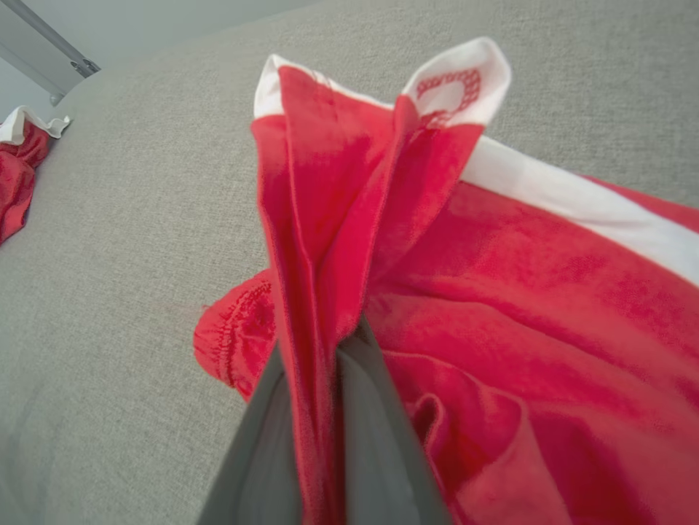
Operator: Does point 592,350 or point 689,118 sit farther from the camera?
Robot: Point 689,118
Operator: How far is point 45,60 from me, looking through this camera in cm? Roughly is fine.
Robot: Roughly 85cm
Operator: Check which of point 133,100 and point 93,78 is farther from the camera.
Robot: Point 93,78
Operator: Tell me how far into the scene point 604,332 sits, measured from the camera. In cm, please. Roughly is fine.
Robot: Roughly 13cm
Operator: i need the depth for point 92,48
In cm, please. Roughly is fine.
Robot: Roughly 88cm
